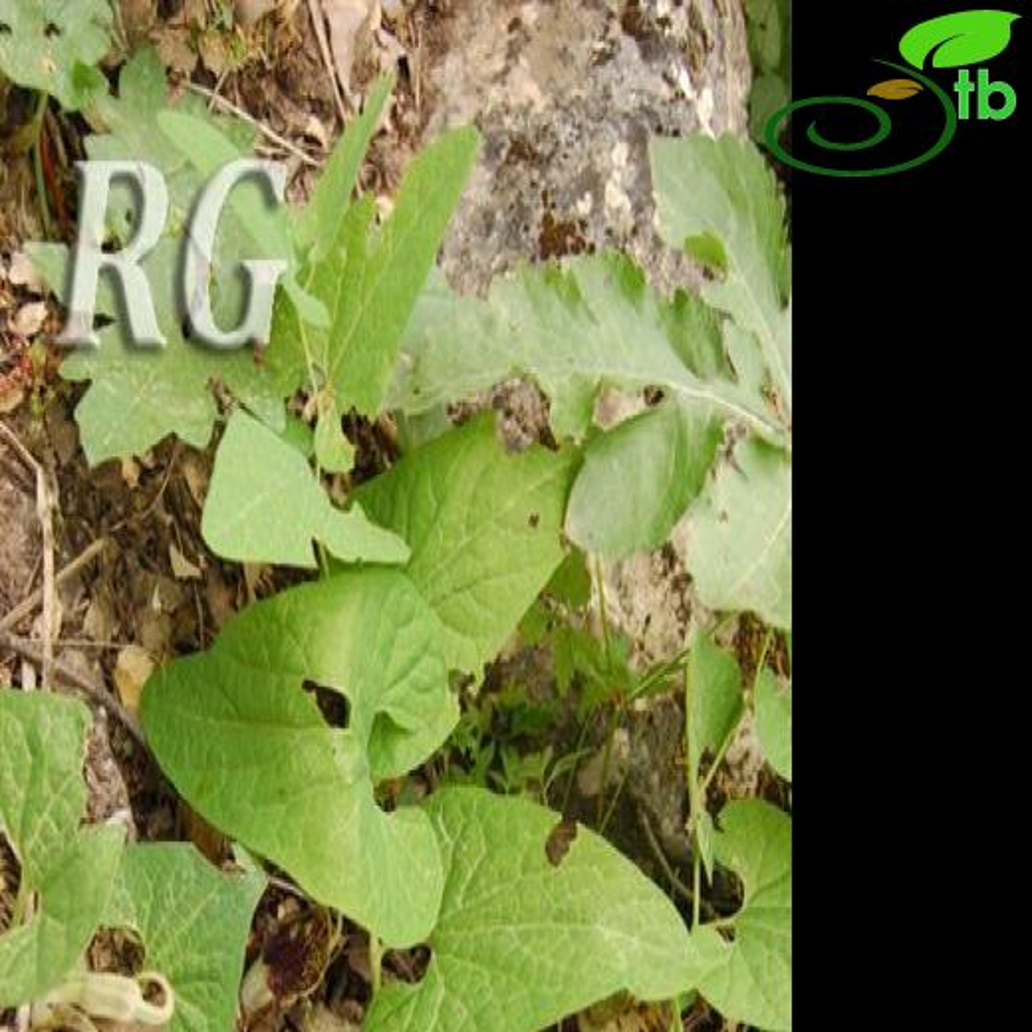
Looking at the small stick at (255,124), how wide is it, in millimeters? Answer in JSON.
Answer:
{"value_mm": 2}
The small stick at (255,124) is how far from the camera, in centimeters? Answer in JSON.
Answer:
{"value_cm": 59.2}
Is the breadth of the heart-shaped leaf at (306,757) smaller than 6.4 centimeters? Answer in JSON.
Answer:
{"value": false}
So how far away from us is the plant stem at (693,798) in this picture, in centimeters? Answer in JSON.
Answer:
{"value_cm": 55.5}
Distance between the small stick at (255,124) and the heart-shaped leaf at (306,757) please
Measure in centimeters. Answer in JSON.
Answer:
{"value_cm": 19.6}
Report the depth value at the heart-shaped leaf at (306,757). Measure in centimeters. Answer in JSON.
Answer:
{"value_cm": 48.4}
